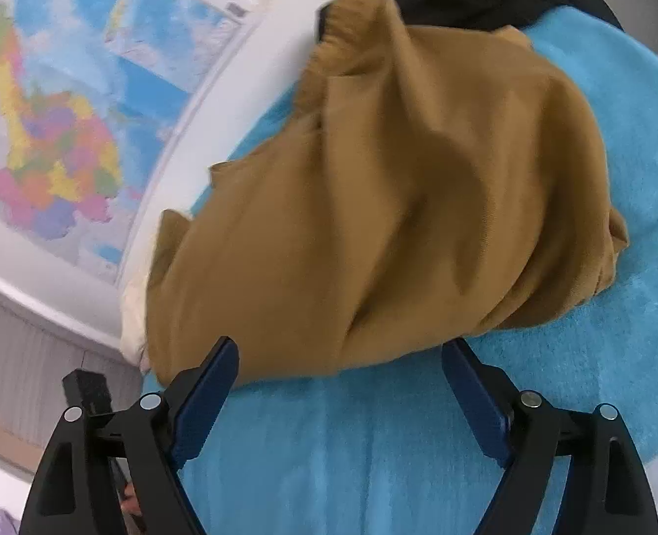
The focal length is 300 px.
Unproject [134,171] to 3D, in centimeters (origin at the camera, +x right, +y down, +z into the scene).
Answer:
(-34.9, -16.8, 44.4)

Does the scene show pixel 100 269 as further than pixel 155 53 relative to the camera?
Yes

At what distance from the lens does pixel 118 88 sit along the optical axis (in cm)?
31.2

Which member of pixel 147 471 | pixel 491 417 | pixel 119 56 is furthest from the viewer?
pixel 119 56

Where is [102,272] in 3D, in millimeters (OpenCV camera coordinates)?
(-666, 19, 710)

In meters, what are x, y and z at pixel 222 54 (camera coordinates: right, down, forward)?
(-0.141, -0.275, 0.306)

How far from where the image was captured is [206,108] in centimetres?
37.3

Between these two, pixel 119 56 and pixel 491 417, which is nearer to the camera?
pixel 491 417

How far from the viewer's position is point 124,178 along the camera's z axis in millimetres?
452

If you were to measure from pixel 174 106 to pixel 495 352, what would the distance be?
0.474m

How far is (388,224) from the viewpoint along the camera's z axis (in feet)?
0.334

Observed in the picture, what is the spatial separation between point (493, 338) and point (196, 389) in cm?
10.3

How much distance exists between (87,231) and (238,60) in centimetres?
55.8

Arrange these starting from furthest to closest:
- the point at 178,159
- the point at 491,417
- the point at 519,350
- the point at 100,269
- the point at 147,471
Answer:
the point at 100,269 > the point at 178,159 > the point at 519,350 > the point at 491,417 > the point at 147,471

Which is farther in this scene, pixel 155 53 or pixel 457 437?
pixel 155 53

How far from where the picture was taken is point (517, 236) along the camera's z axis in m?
0.075

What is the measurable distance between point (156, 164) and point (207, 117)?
13.6cm

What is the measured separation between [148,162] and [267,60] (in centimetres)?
27.1

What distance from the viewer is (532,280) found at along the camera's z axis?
0.078 m

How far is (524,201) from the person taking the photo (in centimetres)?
7.4

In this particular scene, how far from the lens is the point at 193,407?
0.073 metres

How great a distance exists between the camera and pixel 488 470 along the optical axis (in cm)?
7.6
